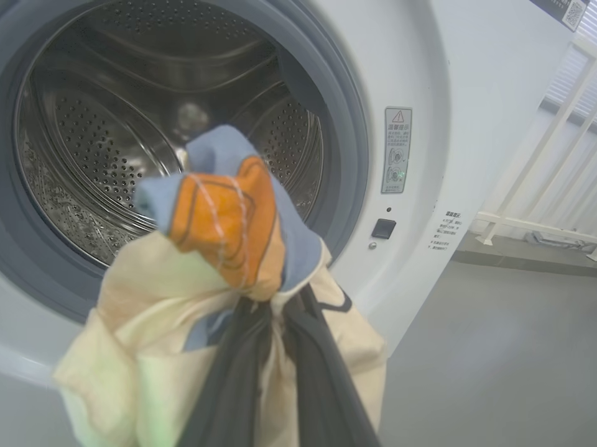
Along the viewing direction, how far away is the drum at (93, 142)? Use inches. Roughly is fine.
21 inches

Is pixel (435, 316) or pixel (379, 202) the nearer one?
pixel (379, 202)

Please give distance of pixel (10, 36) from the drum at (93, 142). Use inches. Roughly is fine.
17 inches

